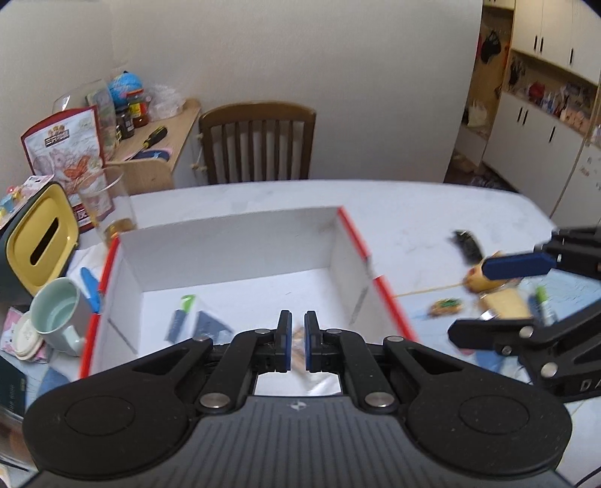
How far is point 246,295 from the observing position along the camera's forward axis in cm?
36.5

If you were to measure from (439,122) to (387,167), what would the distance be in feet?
1.250

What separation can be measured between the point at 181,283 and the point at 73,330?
0.166 meters

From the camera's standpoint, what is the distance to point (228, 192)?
546 mm

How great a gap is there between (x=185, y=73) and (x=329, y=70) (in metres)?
0.574

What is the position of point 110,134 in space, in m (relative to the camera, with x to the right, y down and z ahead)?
(-0.524, -0.322, 0.611)

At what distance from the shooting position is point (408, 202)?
1.817ft

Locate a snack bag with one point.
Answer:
(63, 150)

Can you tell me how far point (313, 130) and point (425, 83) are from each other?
618 millimetres

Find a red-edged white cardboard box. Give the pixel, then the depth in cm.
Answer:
(241, 244), 34.3 cm

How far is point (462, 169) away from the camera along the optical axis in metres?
2.427

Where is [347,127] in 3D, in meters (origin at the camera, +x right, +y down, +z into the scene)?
(0.224, -0.545, 1.163)

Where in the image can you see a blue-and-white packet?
[202,324]

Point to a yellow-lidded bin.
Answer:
[41,236]

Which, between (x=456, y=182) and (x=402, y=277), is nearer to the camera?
(x=402, y=277)

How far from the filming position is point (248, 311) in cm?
34.9

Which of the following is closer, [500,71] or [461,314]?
[461,314]

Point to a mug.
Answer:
(56,311)

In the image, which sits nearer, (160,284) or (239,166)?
(160,284)

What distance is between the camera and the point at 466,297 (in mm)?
376

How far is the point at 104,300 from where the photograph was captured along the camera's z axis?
0.747 feet

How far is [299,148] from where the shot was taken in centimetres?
112.9

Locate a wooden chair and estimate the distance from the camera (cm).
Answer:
(260, 143), 110.7 cm
